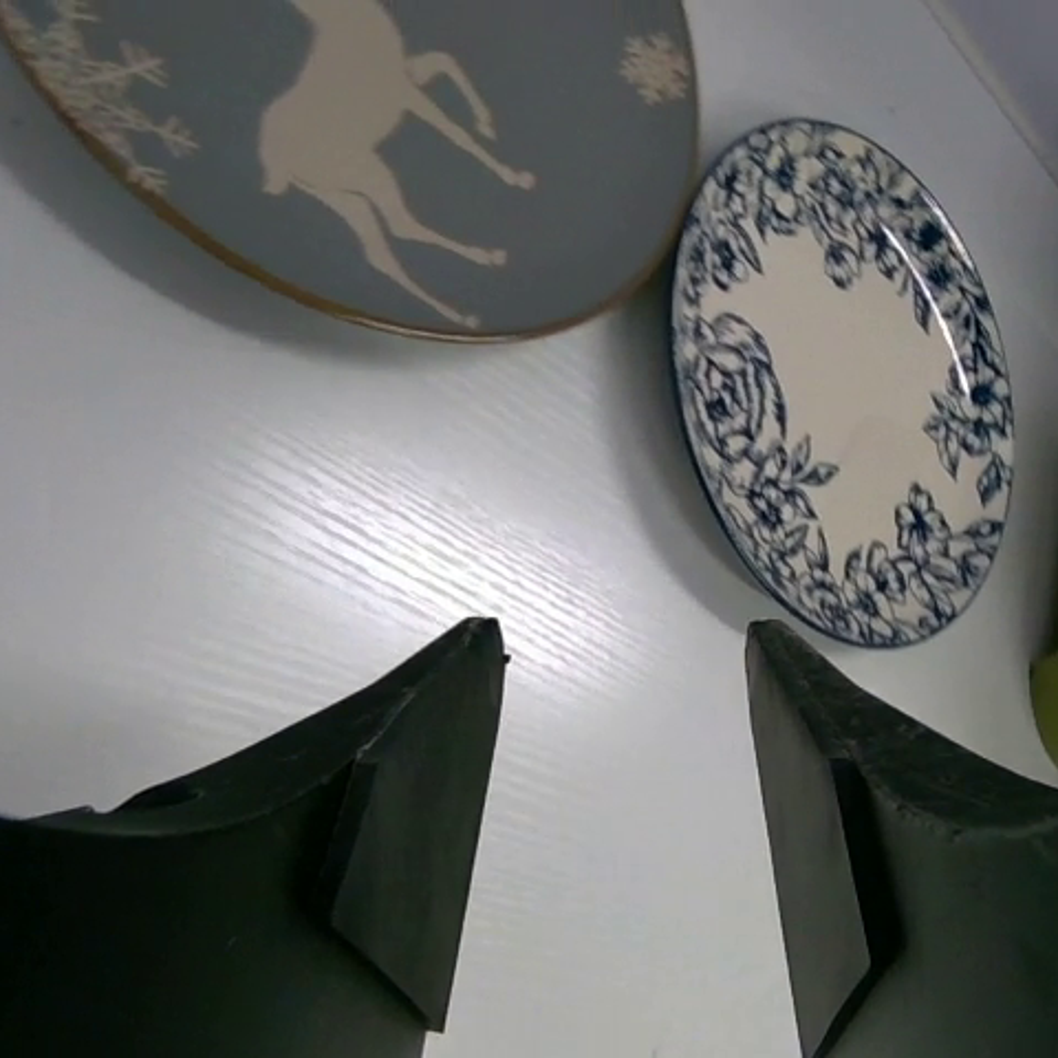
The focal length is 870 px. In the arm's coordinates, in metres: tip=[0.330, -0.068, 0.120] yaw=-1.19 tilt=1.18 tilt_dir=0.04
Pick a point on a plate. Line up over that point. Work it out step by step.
Plate: at (840, 373)
Spot straight below the gripper: (376, 654)
Gap right in the image: about 0.187 m
Gap up in the image: about 0.119 m
Image right, in the arm's axes = (cos(yaw), sin(yaw)) = (cos(-1.19), sin(-1.19)) = (0.372, -0.928)
Image up, in the arm's axes = (-sin(yaw), cos(yaw)) = (0.928, 0.372)
Move = gap right * image right + gap up * image up = 0.187 * (0.372, -0.928) + 0.119 * (0.928, 0.372) = (0.180, -0.129) m
Target = tip + move = (0.330, -0.068) + (0.180, -0.129) = (0.510, -0.197) m
Distance to move = sqrt(0.180^2 + (-0.129)^2) = 0.221 m
Lined up before the move (within 0.02 m)? 0.221 >= 0.02, so no
